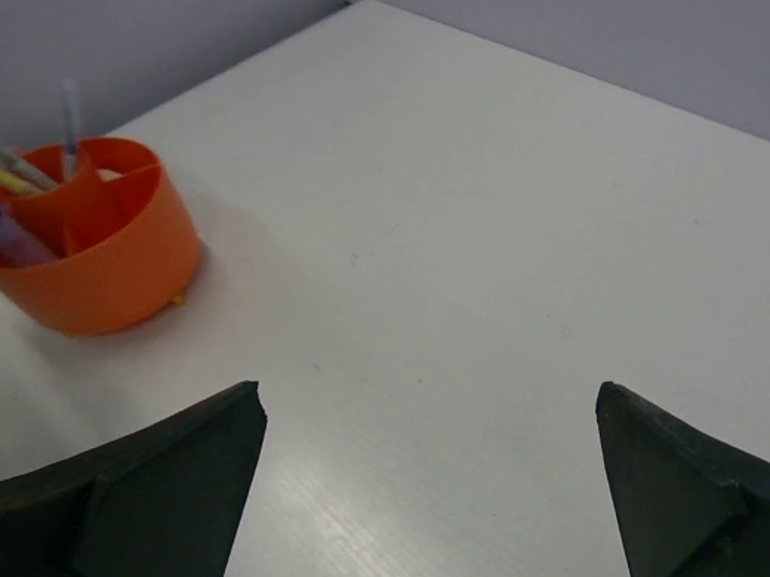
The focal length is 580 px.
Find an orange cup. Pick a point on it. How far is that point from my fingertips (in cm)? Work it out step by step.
Where the fingertips would meet: at (428, 397), depth ≈ 14.9 cm
Orange cup: at (123, 237), depth ≈ 39.9 cm
Ahead = object depth − fingertip depth = 39.9 − 14.9 = 25.0 cm
Right of the fingertips ≈ -22.1 cm
Down from the fingertips ≈ -7.8 cm
Total distance = √(ahead² + right² + down²) = √(25.0² + (-22.1)² + (-7.8)²) = 34.3 cm
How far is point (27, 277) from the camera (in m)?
0.39
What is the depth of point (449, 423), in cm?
39.4
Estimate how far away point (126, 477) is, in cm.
8.8
